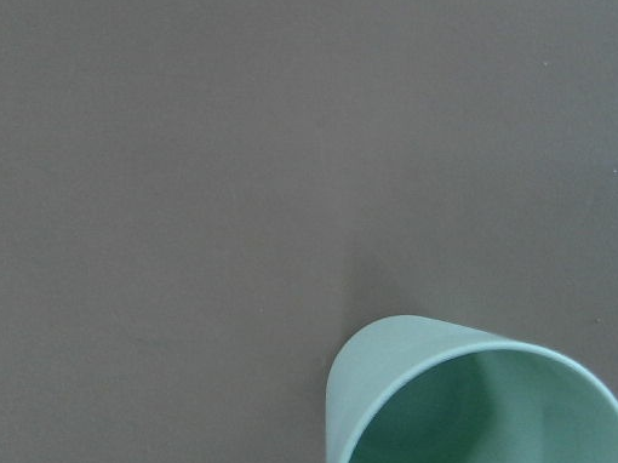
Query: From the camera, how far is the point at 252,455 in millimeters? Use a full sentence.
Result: The photo places the point at 252,455 at a depth of 211 millimeters.
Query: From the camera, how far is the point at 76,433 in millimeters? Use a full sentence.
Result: The photo places the point at 76,433 at a depth of 205 millimeters.
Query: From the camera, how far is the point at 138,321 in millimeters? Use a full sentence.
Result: The photo places the point at 138,321 at a depth of 205 millimeters.
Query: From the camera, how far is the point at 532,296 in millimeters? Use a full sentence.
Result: The photo places the point at 532,296 at a depth of 216 millimeters.
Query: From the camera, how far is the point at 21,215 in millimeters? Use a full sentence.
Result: The photo places the point at 21,215 at a depth of 200 millimeters.
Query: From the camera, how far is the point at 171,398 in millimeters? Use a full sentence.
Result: The photo places the point at 171,398 at a depth of 208 millimeters.
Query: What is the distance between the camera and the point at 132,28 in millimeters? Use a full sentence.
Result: The distance from the camera to the point at 132,28 is 201 millimeters.
